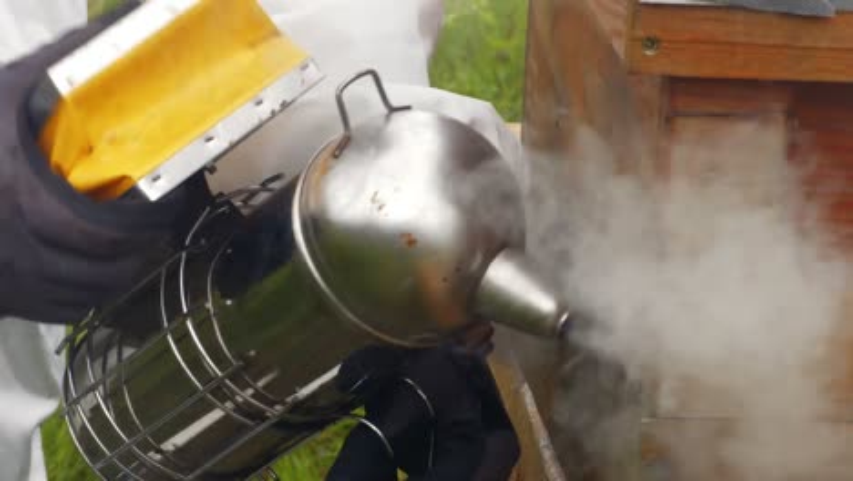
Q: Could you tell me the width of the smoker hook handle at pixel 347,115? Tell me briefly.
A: Probably around 1.1 in.
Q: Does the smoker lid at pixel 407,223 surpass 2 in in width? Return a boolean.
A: true
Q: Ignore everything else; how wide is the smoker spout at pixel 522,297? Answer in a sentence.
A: It measures about 1.2 in.
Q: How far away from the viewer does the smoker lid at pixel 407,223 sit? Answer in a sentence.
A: Its depth is about 29.6 in.
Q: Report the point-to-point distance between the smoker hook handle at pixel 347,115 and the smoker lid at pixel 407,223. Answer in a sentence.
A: It comes to 2.9 in.
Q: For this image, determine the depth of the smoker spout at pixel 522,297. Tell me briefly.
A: Close to 30.0 in.
